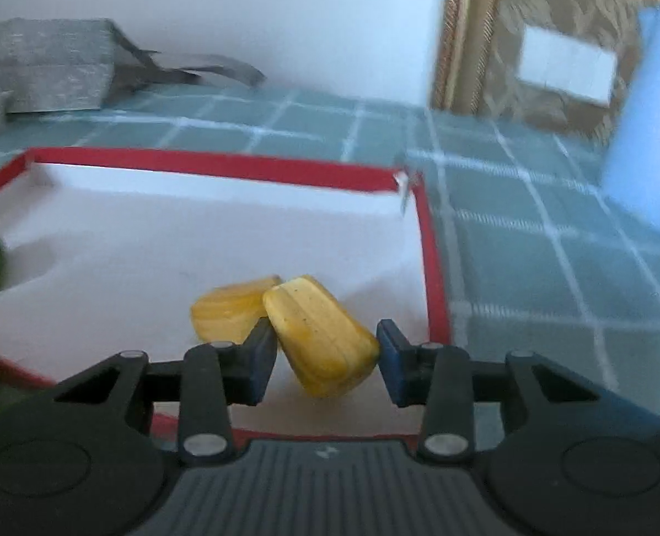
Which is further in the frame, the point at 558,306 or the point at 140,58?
the point at 140,58

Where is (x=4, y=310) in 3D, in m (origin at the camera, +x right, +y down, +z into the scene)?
(-0.184, 0.030, 0.179)

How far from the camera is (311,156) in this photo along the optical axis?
1.184ft

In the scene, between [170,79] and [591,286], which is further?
[170,79]

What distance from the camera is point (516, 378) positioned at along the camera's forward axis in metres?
0.078

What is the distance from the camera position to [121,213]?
261 mm

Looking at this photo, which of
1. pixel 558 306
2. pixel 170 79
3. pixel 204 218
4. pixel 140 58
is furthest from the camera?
pixel 170 79

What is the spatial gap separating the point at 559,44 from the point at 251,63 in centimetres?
52.8

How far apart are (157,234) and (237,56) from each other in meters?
0.543

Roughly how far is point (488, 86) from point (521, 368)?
1.949 ft

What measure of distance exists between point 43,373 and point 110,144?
27.9cm

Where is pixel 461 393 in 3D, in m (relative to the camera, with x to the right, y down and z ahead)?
(0.026, 0.025, 0.075)

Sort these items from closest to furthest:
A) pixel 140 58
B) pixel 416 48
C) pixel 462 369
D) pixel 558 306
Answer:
pixel 462 369, pixel 558 306, pixel 140 58, pixel 416 48

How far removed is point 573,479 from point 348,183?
24.9 cm

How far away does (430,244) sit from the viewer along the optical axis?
211mm

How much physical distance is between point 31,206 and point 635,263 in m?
0.490

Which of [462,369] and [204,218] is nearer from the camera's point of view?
[462,369]

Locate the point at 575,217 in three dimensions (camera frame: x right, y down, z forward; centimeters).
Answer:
(22.2, -4.1, 32.2)

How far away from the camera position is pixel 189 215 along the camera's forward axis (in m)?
0.265

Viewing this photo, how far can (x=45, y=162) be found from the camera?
27.5cm

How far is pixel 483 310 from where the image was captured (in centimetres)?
22.4

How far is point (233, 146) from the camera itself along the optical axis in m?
0.367

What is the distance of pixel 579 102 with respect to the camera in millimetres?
540
